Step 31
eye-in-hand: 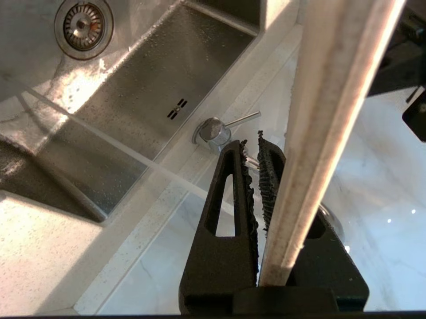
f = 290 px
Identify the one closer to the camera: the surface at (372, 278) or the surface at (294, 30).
Closer: the surface at (372, 278)
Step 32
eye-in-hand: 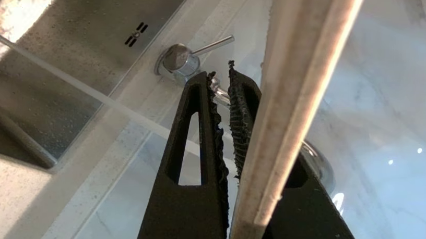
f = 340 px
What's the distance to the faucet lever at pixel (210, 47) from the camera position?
Estimated at 50 centimeters.
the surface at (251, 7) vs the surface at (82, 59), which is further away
I think the surface at (251, 7).
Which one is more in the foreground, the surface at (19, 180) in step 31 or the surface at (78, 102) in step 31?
Going with the surface at (19, 180) in step 31.
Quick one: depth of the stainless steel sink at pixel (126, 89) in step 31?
Roughly 59 centimeters.
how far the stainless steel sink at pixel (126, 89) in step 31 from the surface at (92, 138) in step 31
About 12 centimeters, straight-line.
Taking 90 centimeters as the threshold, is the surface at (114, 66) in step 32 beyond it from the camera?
no
